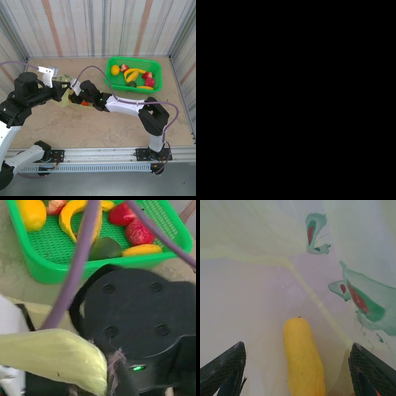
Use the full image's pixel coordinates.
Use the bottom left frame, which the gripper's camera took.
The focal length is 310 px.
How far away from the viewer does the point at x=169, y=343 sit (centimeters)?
15.9 cm

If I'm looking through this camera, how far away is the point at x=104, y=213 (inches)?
28.6 in

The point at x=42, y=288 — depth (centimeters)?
56.5 cm

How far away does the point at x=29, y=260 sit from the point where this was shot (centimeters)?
49.6 cm

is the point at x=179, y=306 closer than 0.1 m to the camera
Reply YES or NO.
NO

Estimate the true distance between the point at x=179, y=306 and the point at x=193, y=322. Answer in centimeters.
1.1 cm

